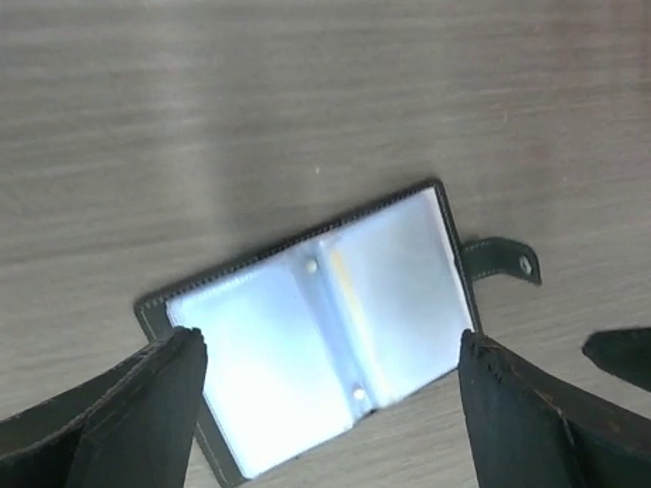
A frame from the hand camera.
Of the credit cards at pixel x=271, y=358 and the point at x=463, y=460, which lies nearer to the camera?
The credit cards at pixel x=271, y=358.
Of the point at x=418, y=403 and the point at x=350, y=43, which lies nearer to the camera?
The point at x=350, y=43.
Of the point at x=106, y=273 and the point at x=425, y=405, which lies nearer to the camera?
The point at x=106, y=273.
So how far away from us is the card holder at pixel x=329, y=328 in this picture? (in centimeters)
27 centimeters.
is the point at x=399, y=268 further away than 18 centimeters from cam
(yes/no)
Yes.
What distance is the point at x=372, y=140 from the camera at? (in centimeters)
27 centimeters.
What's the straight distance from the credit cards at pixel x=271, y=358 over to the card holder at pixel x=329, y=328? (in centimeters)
3 centimeters.
